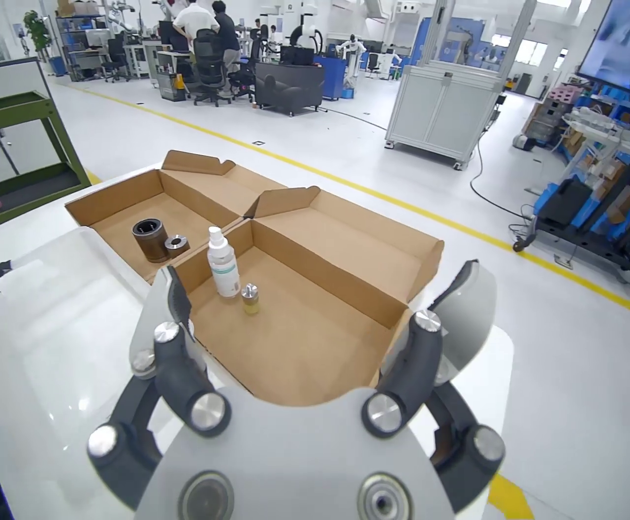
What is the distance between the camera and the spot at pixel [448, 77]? 185.5cm
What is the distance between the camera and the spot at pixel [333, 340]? 35.8cm
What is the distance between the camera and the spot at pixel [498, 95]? 174.6cm
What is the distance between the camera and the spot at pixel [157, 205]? 57.2cm
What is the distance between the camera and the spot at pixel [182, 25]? 303.7cm
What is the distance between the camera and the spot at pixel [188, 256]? 37.4cm
